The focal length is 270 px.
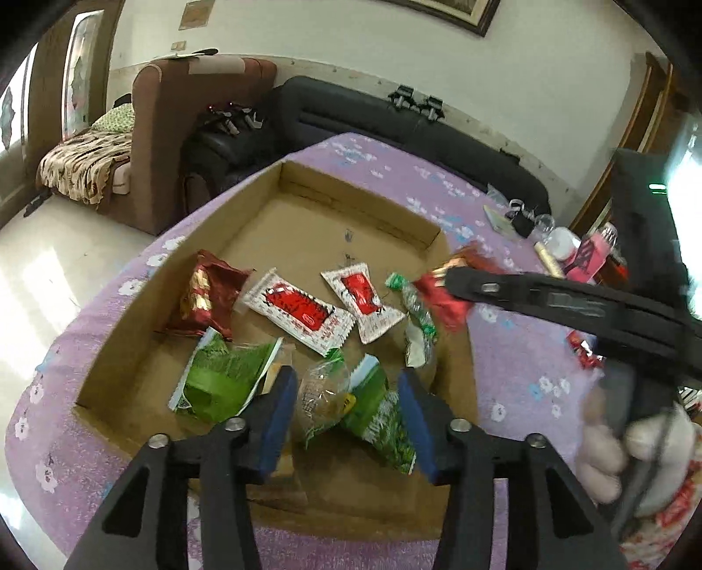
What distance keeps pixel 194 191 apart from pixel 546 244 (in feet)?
4.59

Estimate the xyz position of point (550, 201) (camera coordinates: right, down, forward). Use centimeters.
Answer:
(144.1, -71.5, 140.2)

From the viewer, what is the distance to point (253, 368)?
0.11m

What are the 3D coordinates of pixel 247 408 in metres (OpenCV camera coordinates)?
(-0.034, 0.036, 0.083)

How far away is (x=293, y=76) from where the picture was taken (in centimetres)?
116.7

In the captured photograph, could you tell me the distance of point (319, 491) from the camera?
116 millimetres

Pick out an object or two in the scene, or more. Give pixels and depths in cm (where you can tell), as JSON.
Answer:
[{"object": "shallow cardboard box", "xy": [131, 315], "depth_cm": 10.9}, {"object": "dark sofa", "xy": [395, 118], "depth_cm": 118.9}, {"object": "green packet", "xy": [377, 412], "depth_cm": 13.2}, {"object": "dark red packet", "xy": [206, 298], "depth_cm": 13.6}, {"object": "brown armchair", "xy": [175, 131], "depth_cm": 81.5}, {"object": "clear green-printed wrapper", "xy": [414, 300]}]

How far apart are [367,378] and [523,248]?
0.53m

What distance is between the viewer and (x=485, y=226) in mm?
471

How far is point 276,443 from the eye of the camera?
7.6cm

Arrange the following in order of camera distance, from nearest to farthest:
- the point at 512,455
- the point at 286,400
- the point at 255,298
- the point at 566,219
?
the point at 512,455 → the point at 286,400 → the point at 255,298 → the point at 566,219

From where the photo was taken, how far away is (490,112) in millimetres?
1174

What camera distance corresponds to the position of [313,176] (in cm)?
27.5

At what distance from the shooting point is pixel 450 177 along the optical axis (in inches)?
24.33

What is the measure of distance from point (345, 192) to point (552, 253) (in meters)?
0.59

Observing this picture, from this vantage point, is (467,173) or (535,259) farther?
(467,173)

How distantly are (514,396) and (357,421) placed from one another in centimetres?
17.6

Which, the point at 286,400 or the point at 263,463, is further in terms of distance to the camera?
the point at 286,400
